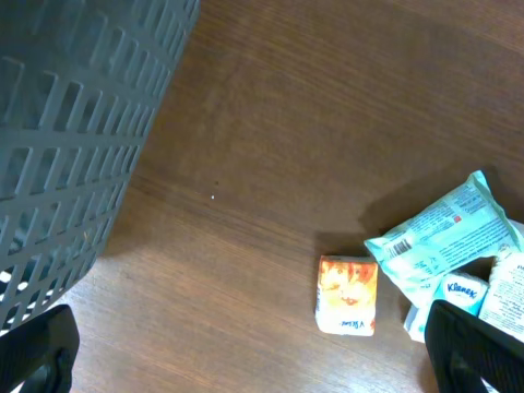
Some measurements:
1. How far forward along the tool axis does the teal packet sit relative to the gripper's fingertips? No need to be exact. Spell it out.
Two hundred two millimetres.
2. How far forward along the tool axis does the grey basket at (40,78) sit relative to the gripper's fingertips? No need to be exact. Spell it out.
Ninety-seven millimetres.
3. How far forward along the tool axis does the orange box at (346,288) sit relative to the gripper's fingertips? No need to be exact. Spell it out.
Two hundred millimetres.
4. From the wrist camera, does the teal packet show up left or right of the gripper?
Right.
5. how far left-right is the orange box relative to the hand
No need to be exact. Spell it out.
Right by eighty-nine millimetres.
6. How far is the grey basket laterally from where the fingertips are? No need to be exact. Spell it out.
Left by ninety-seven millimetres.
